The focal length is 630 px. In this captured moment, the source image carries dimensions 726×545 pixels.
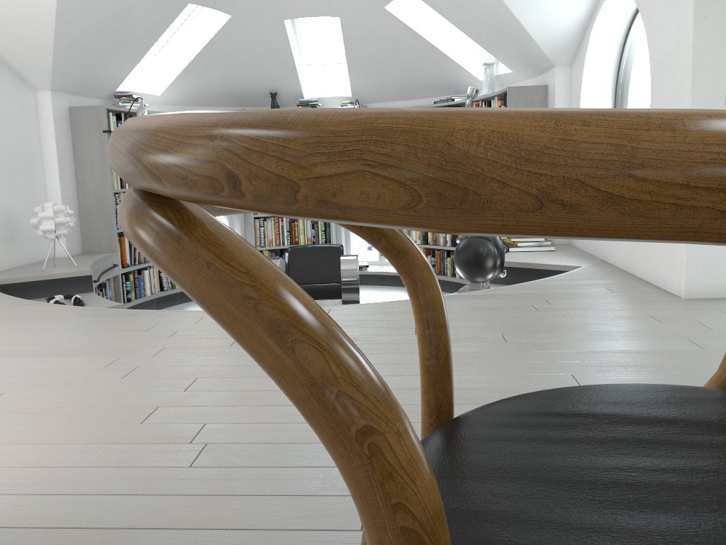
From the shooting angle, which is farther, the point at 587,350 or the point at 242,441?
the point at 587,350

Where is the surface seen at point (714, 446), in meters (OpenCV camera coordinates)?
(0.25, 0.14, 0.46)

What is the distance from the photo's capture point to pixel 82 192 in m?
5.89

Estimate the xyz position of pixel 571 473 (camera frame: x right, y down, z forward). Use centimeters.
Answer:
(14, 15, 42)

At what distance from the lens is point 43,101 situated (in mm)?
5522

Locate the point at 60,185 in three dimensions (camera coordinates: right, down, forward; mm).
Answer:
(-2707, -609, 5626)

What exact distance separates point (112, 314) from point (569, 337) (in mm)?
2241

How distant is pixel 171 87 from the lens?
22.1ft

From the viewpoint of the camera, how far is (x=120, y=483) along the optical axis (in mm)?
1451

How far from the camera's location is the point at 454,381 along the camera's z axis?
206 centimetres

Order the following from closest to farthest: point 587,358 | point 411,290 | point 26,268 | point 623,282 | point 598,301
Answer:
point 411,290
point 587,358
point 598,301
point 623,282
point 26,268

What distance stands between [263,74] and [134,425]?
587cm

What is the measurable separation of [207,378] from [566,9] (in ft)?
12.2

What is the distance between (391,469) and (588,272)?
4.02m

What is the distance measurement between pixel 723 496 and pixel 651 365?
1.92m

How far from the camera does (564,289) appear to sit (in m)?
3.47

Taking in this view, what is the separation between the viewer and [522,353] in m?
2.34

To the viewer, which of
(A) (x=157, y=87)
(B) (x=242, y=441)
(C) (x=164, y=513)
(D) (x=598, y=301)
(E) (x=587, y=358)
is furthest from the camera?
(A) (x=157, y=87)

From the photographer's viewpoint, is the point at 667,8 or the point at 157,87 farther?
the point at 157,87

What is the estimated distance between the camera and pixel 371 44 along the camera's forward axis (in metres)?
6.63

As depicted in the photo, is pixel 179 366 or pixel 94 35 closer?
pixel 179 366

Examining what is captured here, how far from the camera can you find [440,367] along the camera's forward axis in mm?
579

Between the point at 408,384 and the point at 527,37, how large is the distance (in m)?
3.69
